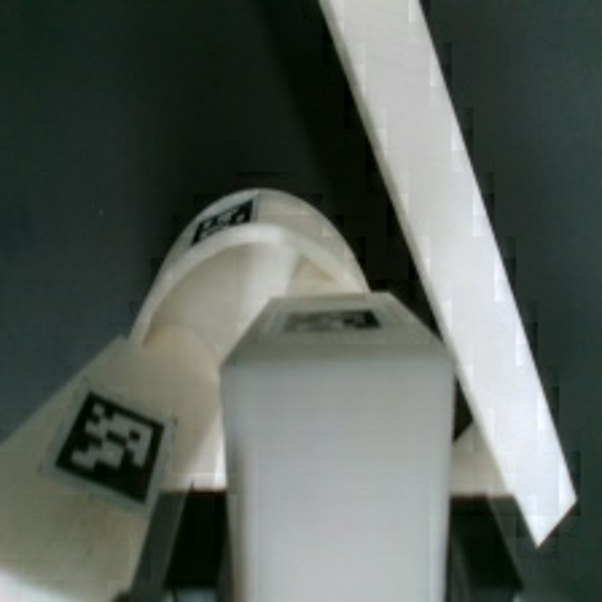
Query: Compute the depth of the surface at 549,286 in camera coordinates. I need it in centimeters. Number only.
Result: 16.8
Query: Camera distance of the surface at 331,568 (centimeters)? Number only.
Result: 7.3
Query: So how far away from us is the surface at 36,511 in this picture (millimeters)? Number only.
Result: 78
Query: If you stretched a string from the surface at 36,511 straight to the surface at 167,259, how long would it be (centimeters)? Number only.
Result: 7.0
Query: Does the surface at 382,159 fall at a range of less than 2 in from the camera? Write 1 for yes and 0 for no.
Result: 0
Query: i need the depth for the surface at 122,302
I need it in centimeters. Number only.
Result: 15.8
